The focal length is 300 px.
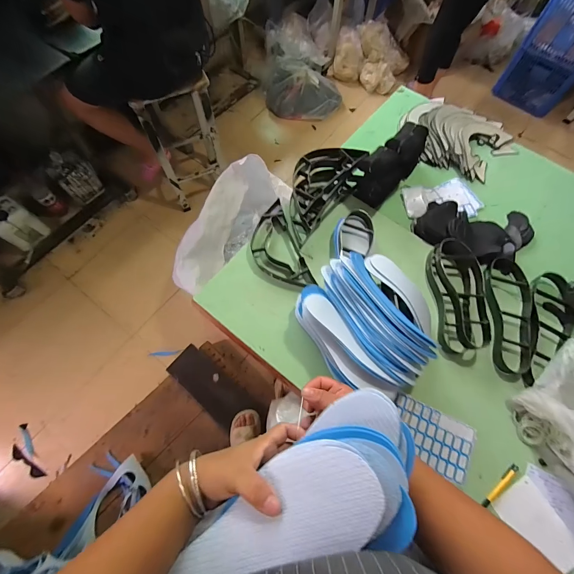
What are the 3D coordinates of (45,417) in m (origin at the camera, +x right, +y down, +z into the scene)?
(-1.045, 0.567, 1.289)

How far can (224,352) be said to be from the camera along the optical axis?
4.633 ft

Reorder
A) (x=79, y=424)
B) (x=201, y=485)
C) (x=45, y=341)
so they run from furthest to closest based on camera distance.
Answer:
(x=45, y=341)
(x=79, y=424)
(x=201, y=485)

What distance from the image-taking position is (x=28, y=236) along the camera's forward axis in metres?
1.546

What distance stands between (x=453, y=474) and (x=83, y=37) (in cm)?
185.6

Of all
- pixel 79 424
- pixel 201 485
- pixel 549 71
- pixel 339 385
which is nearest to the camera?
pixel 201 485

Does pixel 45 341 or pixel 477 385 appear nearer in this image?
pixel 477 385

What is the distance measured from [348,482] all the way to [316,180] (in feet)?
2.406

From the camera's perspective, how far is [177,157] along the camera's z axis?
1.874 metres

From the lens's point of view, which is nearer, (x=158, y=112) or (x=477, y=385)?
(x=477, y=385)

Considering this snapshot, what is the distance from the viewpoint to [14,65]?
1302 mm

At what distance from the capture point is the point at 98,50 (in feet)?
3.379

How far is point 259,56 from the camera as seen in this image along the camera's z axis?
1.994 meters

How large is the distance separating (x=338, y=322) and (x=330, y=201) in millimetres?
399

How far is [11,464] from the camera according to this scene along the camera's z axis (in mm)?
1235

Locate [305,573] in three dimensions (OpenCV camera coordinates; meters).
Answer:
(0.014, 0.207, 0.215)

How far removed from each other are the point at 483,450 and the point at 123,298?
1580 mm

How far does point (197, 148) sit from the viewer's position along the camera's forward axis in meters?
1.861

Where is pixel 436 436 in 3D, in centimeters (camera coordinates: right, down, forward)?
(32.3, 32.3, 64.2)

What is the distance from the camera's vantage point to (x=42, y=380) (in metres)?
1.342

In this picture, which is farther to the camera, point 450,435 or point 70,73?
point 70,73

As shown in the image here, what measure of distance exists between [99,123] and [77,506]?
149.1 centimetres

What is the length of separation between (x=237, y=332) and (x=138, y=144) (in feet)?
3.790
